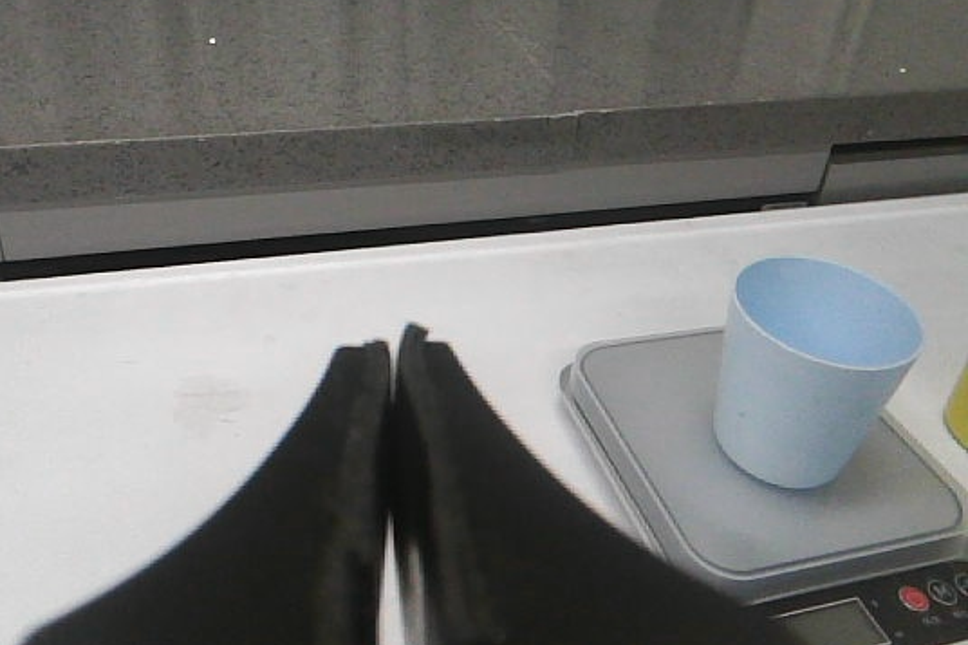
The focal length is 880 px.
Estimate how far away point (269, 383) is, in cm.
49.3
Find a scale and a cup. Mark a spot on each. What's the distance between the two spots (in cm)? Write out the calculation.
Scale: pixel (849, 560), depth ≈ 36.7 cm
Cup: pixel (833, 326), depth ≈ 39.6 cm
Offset in the image plane ≈ 9.3 cm
Depth offset = 39.6 − 36.7 = 2.9 cm
Total distance = √(offset in the image plane² + depth offset²) = √(9.3² + 2.9²) = 9.7 cm
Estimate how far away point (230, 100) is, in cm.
57.6
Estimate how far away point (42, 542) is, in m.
0.402
